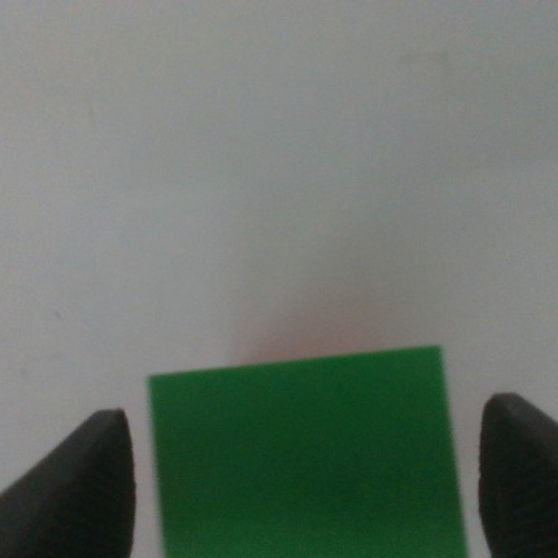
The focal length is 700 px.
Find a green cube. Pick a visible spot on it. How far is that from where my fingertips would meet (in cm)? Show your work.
Where the fingertips would meet: pixel (319, 451), depth ≈ 11.9 cm
Green cube: pixel (306, 454), depth ≈ 12.4 cm
Ahead = object depth − fingertip depth = 12.4 − 11.9 = 0.5 cm
Right of the fingertips ≈ -0.2 cm
Down from the fingertips ≈ 0.2 cm
Distance = √(ahead² + right² + down²) = √(0.5² + (-0.2)² + 0.2²) = 0.6 cm
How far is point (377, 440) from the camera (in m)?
0.125
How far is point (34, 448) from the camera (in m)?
0.210
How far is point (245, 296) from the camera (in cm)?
21.4
